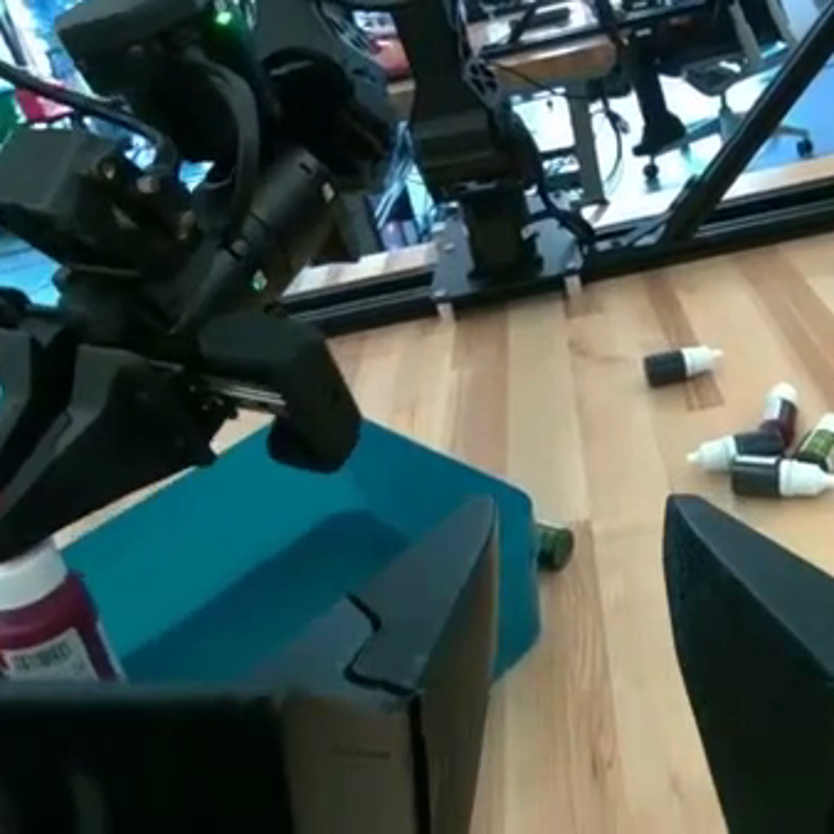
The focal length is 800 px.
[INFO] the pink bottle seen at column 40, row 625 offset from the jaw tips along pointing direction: 13.3 centimetres.
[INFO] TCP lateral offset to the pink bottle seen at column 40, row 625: Left 17.4 centimetres.
